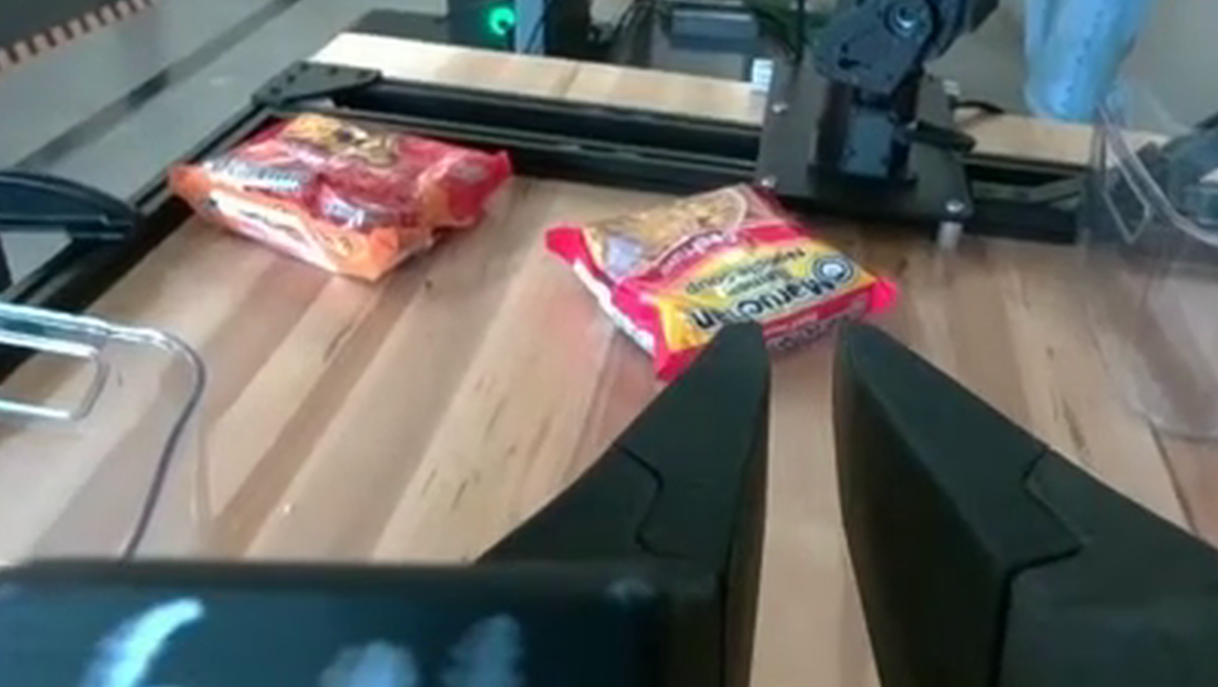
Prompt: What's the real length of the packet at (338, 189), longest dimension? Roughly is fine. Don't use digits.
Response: One hundred forty-five millimetres.

